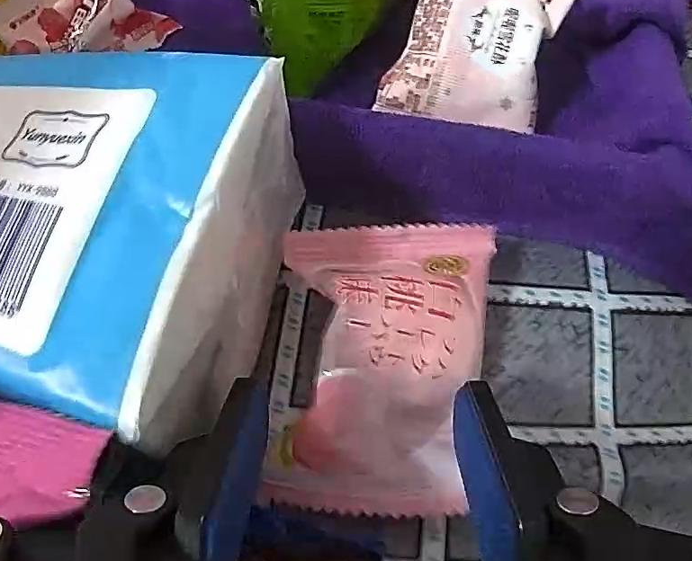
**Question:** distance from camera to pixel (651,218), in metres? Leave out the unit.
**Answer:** 0.129

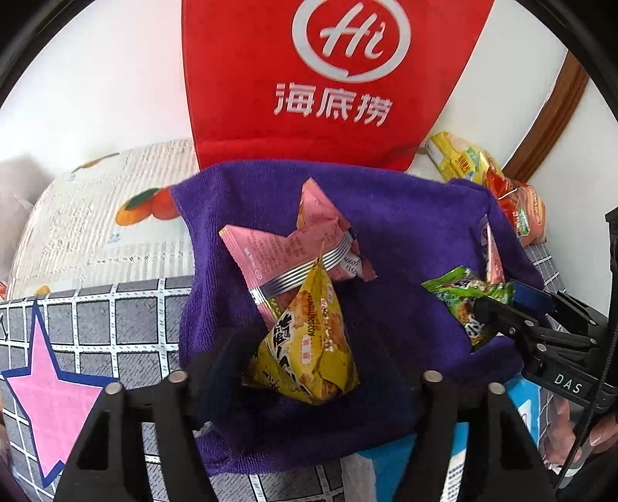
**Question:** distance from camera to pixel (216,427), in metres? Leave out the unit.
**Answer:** 0.080

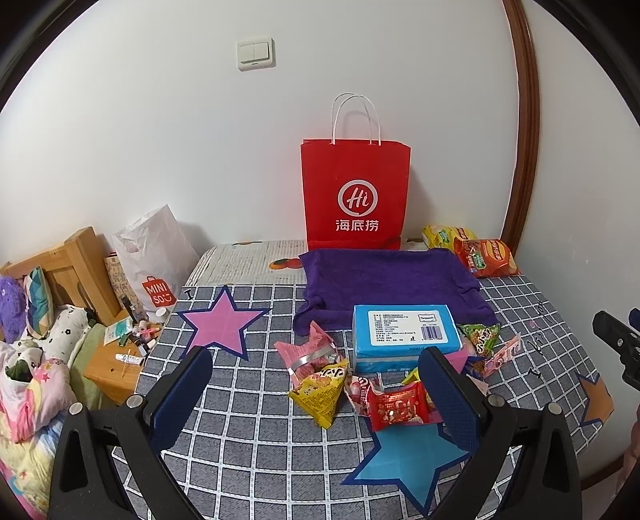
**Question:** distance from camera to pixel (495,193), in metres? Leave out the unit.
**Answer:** 0.605

